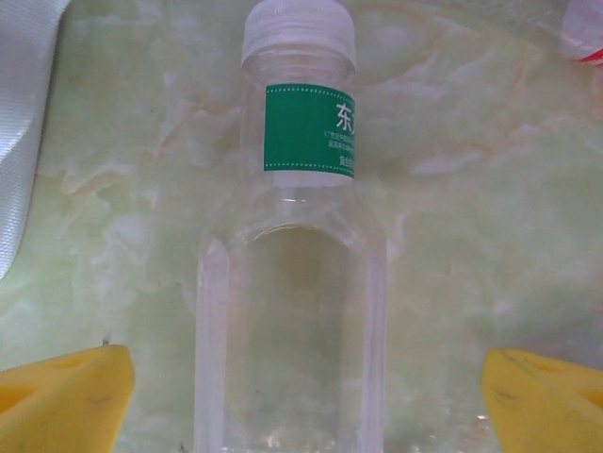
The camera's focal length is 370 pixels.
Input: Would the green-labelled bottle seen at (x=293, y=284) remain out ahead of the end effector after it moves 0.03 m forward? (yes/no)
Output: Yes
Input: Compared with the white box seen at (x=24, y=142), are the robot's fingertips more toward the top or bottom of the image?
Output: Bottom
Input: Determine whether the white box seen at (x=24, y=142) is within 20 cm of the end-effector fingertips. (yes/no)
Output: Yes
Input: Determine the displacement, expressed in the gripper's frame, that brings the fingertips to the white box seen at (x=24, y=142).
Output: 0.112 m left / 0.031 m up / 0.071 m forward
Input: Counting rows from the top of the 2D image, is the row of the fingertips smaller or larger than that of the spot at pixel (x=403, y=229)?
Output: Larger
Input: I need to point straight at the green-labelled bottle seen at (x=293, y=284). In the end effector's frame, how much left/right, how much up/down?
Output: 0.006 m left / 0.031 m down
